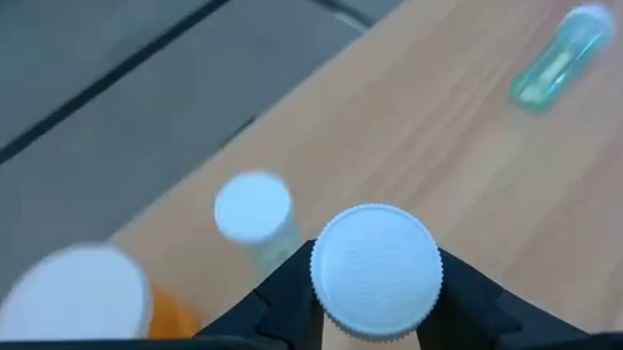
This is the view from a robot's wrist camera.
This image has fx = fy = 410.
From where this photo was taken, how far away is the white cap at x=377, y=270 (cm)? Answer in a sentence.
Relative to the camera, the white cap at x=377, y=270 sits at a depth of 7.8 centimeters.
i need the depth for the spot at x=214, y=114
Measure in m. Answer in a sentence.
The camera sees the spot at x=214, y=114 at a depth of 1.505 meters.
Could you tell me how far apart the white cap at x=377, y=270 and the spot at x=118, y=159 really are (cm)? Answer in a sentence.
The vector from the white cap at x=377, y=270 to the spot at x=118, y=159 has a length of 154.1 centimeters.
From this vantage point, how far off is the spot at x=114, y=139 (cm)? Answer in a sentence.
The range from the camera to the spot at x=114, y=139 is 150.1 centimeters.
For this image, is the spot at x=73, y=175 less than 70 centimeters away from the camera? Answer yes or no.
No
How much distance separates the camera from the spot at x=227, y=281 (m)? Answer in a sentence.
In camera coordinates, the spot at x=227, y=281 has a depth of 0.185 meters.
